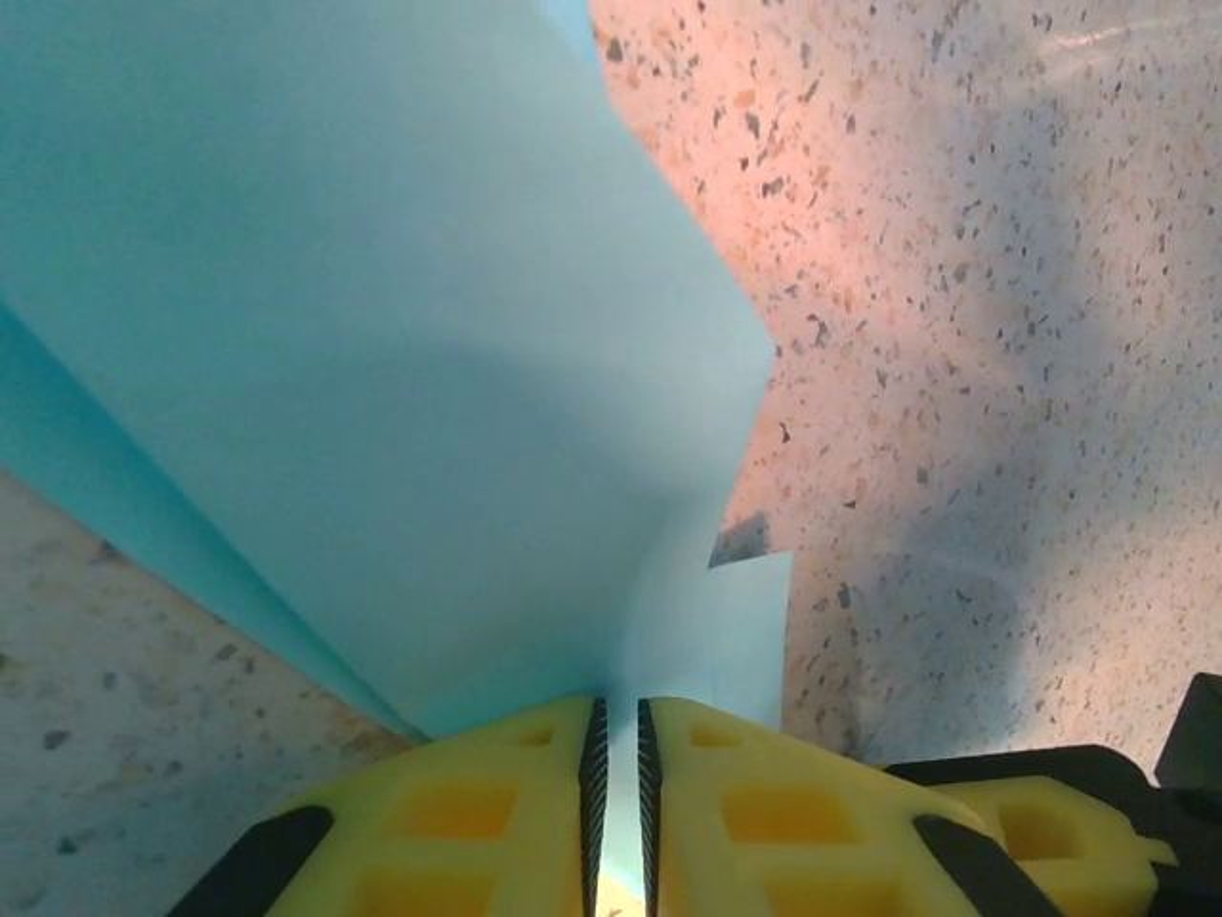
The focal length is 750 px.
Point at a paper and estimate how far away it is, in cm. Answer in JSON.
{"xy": [358, 256], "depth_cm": 6.6}
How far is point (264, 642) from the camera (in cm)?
7.0
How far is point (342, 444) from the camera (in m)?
0.069
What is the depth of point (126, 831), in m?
0.066
